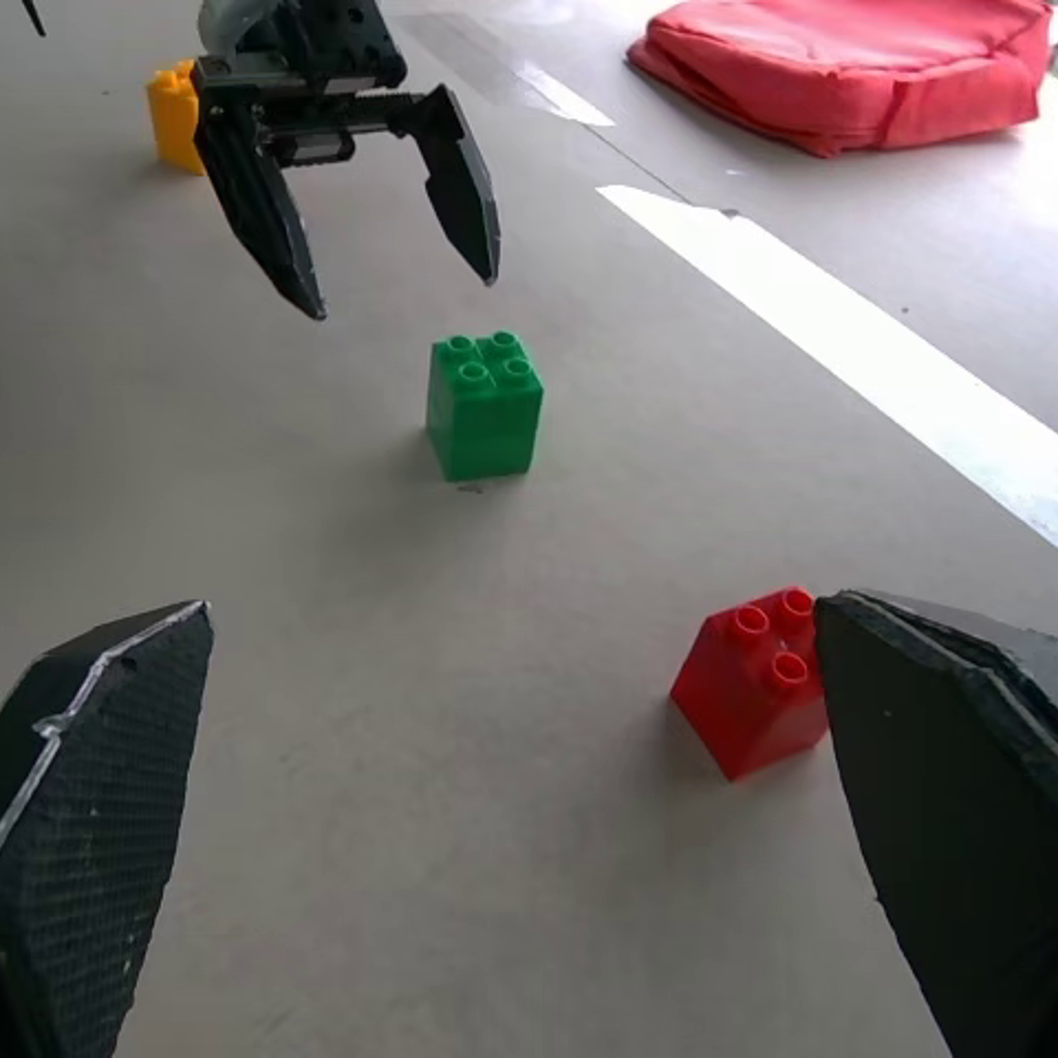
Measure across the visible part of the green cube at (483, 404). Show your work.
Real size ≈ 4.6 cm
Edges: (483, 338), (483, 477)
Size in the image = 477 - 338 = 139 px
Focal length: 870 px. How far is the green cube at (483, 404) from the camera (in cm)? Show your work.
Depth = focal length · real size / size in the image = 870 · 4.6 / 139 = 28.8 cm
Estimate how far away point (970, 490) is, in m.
0.302
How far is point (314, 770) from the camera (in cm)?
22.0
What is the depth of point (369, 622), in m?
0.253
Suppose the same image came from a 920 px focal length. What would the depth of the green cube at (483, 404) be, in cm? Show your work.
Depth = focal length · real size / size in the image = 920 · 4.6 / 139 = 30.4 cm
